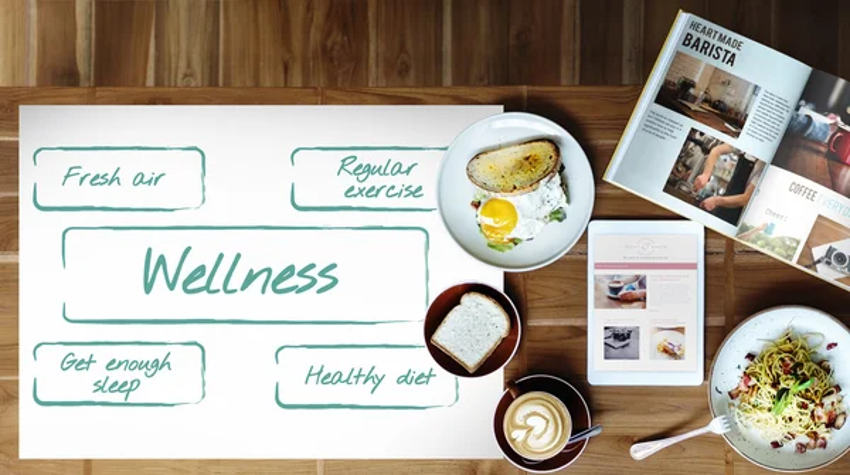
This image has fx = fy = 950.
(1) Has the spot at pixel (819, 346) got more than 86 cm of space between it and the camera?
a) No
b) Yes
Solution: b
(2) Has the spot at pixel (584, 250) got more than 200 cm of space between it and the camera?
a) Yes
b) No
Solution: b
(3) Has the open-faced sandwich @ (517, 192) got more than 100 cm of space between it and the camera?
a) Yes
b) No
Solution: a
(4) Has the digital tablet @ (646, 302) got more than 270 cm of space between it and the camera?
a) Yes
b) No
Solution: b
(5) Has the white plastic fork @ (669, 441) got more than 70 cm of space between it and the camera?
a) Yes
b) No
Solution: a
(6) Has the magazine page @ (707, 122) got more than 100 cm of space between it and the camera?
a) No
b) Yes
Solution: b
